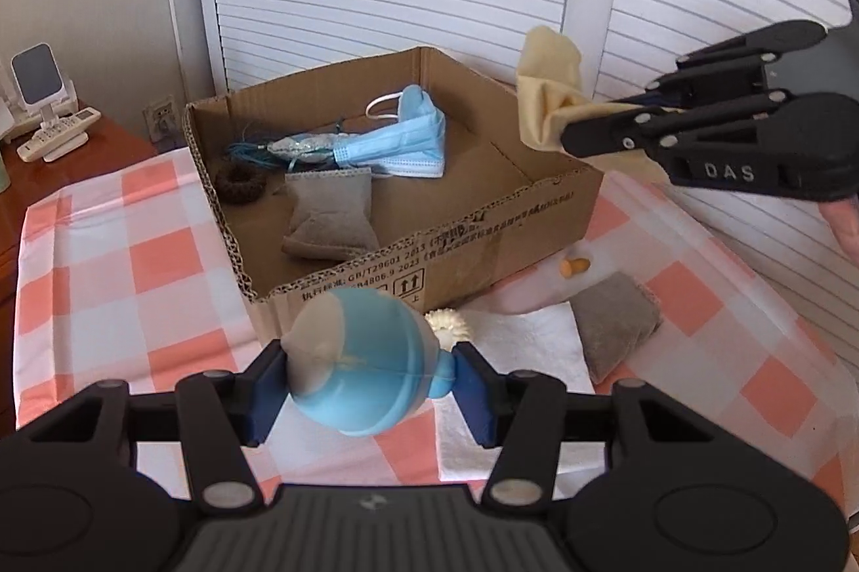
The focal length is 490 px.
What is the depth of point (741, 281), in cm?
31.5
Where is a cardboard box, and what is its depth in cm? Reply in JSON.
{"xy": [507, 204], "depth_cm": 27.3}
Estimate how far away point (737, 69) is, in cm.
16.6
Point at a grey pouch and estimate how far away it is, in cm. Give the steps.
Pixel: (332, 201)
Opposite edges: (290, 219), (370, 213)
Apparent span = √((370 − 290)² + (219 − 213)²) = 80 px
Real span ≈ 5.5 cm
Distance = focal length × real span ÷ apparent span = 490 × 5.5 ÷ 80 = 33.7 cm
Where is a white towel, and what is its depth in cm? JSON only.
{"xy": [540, 340], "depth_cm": 28.6}
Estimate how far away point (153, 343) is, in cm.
29.3
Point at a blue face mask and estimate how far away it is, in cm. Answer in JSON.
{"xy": [405, 148], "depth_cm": 36.5}
